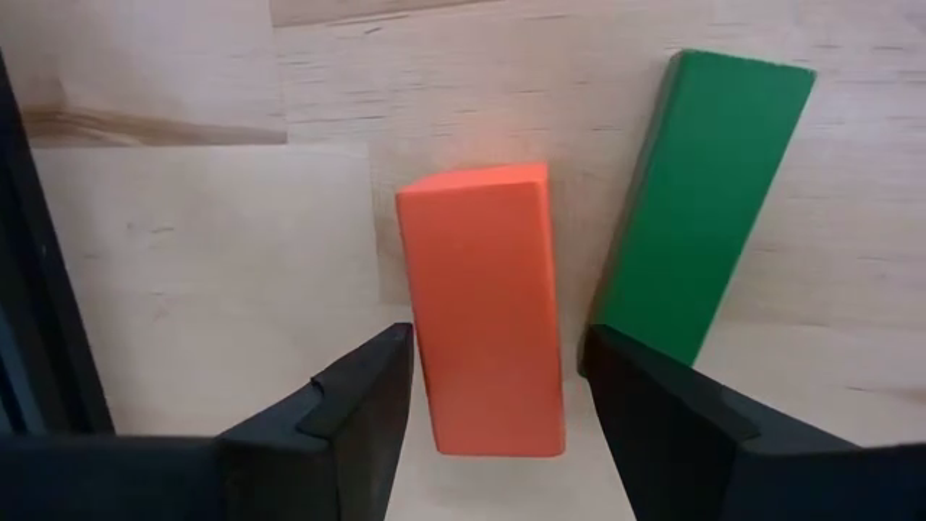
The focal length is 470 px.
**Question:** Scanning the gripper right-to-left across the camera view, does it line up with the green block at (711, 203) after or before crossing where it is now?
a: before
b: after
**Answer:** a: before

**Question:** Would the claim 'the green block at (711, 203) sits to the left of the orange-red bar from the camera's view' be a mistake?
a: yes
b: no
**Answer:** a: yes

